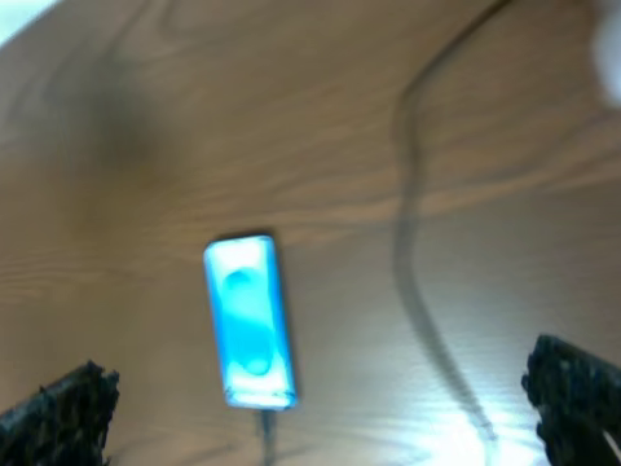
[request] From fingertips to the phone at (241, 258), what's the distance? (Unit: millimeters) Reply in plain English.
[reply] 301 millimetres.
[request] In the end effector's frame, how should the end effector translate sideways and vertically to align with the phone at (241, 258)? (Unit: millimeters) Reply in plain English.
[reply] Move the gripper 58 millimetres to the left and 114 millimetres down.
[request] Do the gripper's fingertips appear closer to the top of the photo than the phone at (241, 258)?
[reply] No.
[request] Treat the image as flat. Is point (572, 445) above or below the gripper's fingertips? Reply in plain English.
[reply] Point (572, 445) appears below the gripper's fingertips in the image.
